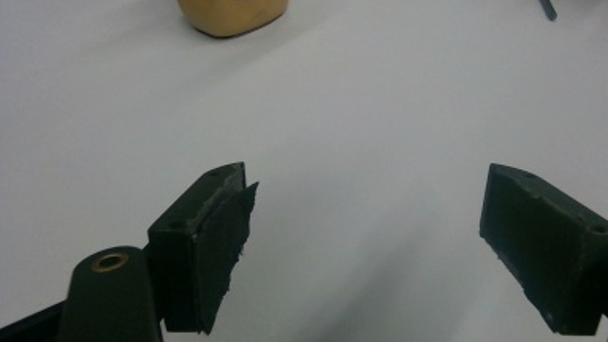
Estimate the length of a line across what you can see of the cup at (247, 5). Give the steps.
Real size: about 7.8 cm
Edge pixels: (179, 5), (287, 5)
Size in the image = 287 - 179 = 108 px
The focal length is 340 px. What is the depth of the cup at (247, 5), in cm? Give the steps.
Distance from the camera = focal length * real size / size in the image = 340 * 7.8 / 108 = 24.6 cm
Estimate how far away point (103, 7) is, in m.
0.27
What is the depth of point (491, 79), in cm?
24.5
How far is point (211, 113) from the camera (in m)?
0.21
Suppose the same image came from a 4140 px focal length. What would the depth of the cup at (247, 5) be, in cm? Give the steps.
Distance from the camera = focal length * real size / size in the image = 4140 * 7.8 / 108 = 299.0 cm
